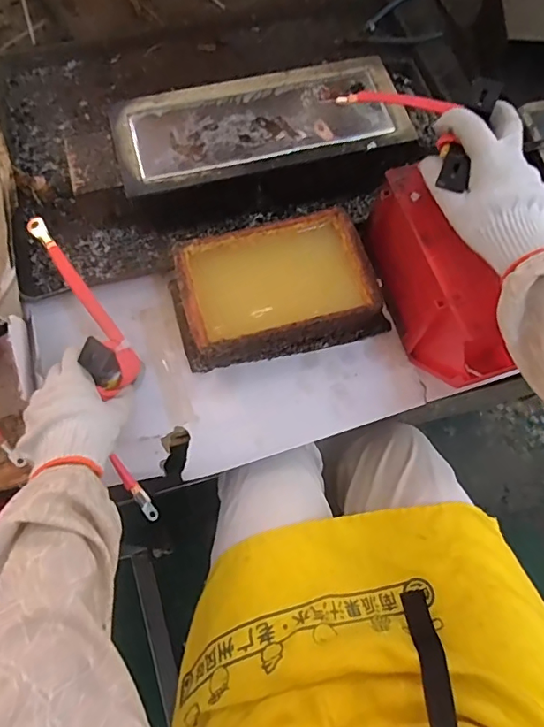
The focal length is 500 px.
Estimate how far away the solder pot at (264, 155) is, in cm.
60.8
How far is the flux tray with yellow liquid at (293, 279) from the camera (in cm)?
54.9
